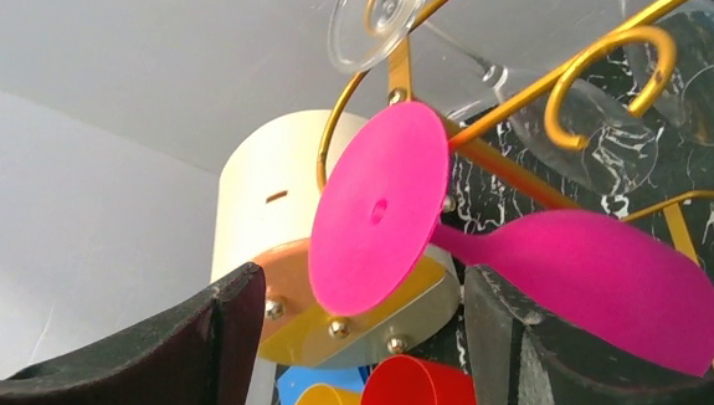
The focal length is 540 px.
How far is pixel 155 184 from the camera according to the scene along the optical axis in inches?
33.37

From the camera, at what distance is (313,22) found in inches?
23.67

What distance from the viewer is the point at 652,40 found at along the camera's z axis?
0.400ft

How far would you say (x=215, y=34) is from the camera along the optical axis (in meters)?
0.633

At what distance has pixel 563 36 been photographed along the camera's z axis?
0.562 metres

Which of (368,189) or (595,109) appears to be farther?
(595,109)

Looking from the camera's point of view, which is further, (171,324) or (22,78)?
(22,78)

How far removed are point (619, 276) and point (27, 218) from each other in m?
0.745

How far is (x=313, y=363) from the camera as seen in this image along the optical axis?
1.949 feet

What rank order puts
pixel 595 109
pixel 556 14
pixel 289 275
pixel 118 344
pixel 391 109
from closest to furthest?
1. pixel 118 344
2. pixel 391 109
3. pixel 595 109
4. pixel 289 275
5. pixel 556 14

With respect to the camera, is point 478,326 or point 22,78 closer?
point 478,326

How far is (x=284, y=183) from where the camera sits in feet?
1.588

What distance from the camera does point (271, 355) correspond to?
0.570m

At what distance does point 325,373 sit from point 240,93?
1.270 ft

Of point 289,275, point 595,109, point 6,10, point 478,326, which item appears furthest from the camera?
point 6,10

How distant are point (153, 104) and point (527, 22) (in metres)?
0.504

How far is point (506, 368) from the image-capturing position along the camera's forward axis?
0.315 ft

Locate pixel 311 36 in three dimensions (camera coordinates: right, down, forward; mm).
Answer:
(-51, -189, 622)

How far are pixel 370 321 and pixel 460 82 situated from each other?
0.312m

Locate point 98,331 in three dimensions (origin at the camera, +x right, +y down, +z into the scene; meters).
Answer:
(-0.343, 0.172, 0.732)

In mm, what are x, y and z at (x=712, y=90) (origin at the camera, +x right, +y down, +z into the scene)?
(187, -59, 271)

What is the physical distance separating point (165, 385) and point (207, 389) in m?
0.021

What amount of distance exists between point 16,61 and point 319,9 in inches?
16.06
